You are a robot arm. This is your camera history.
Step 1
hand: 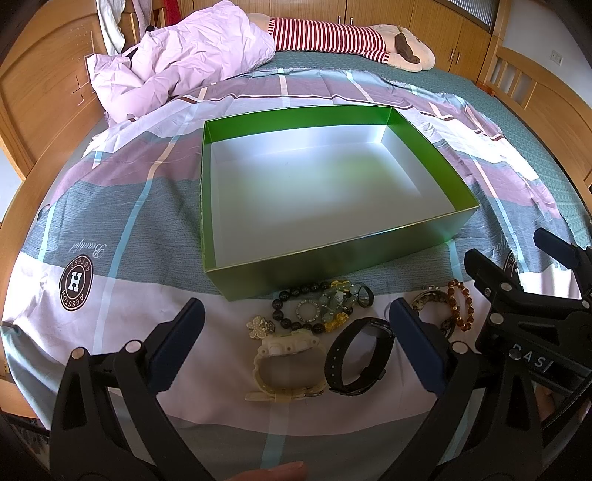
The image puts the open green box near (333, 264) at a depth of 18.6 cm.
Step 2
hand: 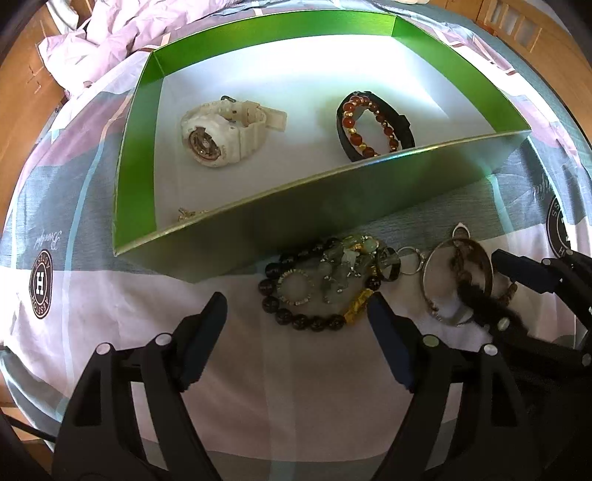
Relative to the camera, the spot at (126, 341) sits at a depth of 11.5 cm.
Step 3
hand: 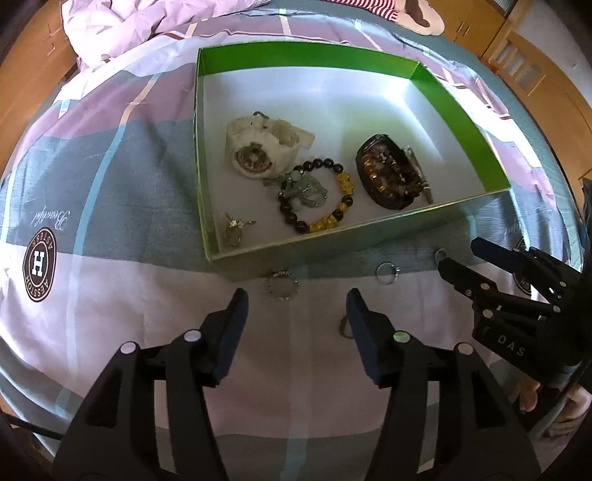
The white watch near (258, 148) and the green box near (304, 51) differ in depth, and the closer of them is the white watch.
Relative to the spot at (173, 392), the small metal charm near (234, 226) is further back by 11.1 cm.
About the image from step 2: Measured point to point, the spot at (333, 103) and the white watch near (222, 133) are 11.0 cm apart.
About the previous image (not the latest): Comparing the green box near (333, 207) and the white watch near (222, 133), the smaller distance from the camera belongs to the green box.
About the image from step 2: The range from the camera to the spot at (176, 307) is 12.4 cm.
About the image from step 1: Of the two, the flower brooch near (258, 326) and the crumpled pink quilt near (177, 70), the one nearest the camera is the flower brooch.
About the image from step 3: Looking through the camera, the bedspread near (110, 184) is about 16.1 cm away.
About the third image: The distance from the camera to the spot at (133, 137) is 18.1 cm.
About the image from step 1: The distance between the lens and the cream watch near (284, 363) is 17.1 cm.
